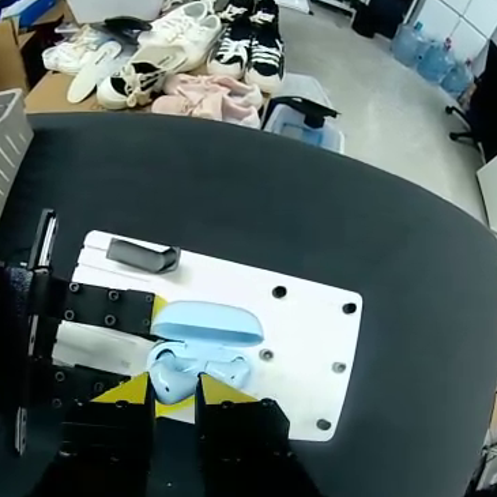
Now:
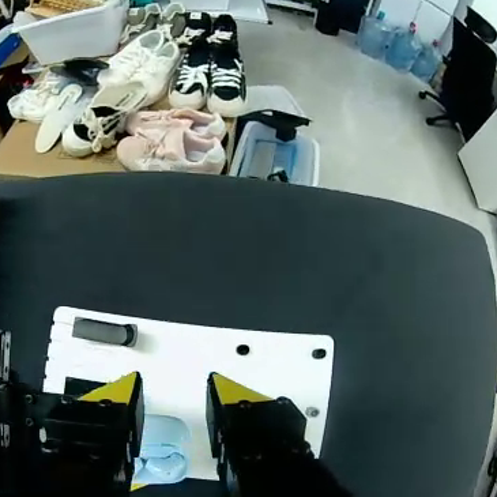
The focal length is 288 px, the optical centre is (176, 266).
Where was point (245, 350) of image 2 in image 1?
[282, 293]
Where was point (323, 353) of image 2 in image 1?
[353, 308]
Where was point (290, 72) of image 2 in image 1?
[323, 65]
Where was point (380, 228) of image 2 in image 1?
[407, 205]
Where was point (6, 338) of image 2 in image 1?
[53, 222]
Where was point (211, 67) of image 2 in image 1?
[252, 43]
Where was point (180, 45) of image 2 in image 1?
[222, 20]
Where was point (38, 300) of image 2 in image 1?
[68, 226]
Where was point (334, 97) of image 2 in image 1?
[362, 96]
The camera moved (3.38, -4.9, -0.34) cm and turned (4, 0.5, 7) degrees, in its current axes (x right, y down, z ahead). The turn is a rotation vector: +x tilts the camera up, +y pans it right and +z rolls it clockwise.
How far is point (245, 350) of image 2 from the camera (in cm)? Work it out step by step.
In image 1: (282, 293)
Lens distortion: too large to triangulate
Estimated depth: about 26.3 cm
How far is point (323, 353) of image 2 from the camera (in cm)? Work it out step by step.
In image 1: (353, 308)
Lens distortion: too large to triangulate
Estimated depth: about 25.1 cm
